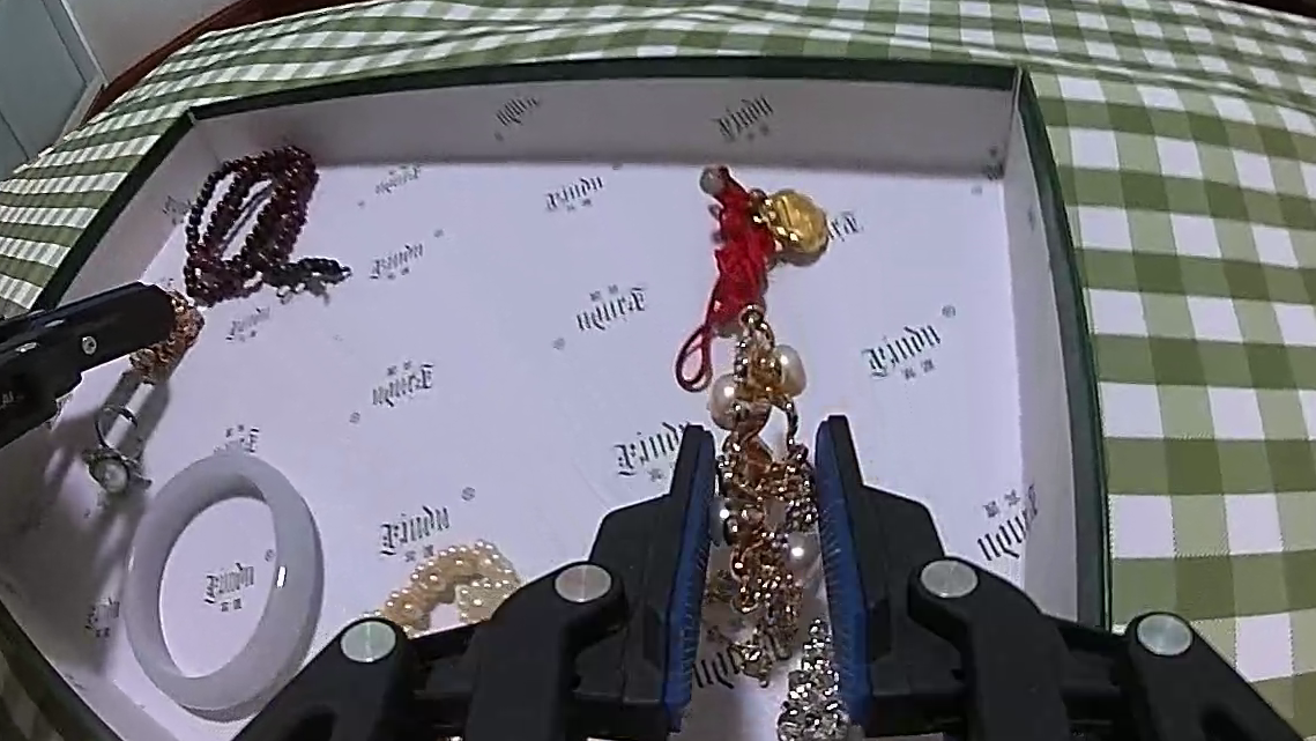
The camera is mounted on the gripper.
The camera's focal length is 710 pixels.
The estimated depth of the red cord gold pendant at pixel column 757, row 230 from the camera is 0.179 meters.
